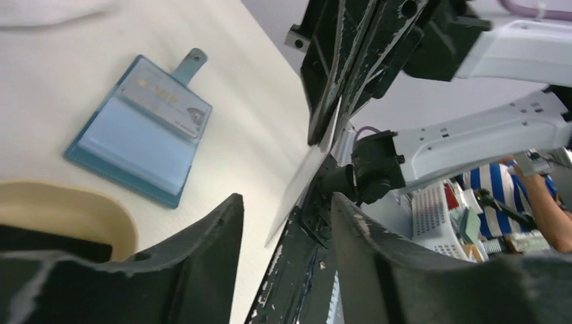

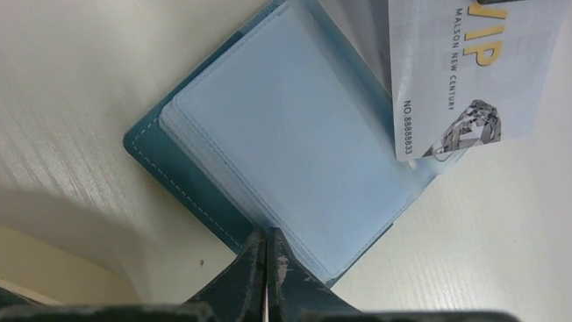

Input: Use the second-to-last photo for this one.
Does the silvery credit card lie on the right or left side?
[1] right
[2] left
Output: [2]
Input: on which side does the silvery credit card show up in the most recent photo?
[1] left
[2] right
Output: [2]
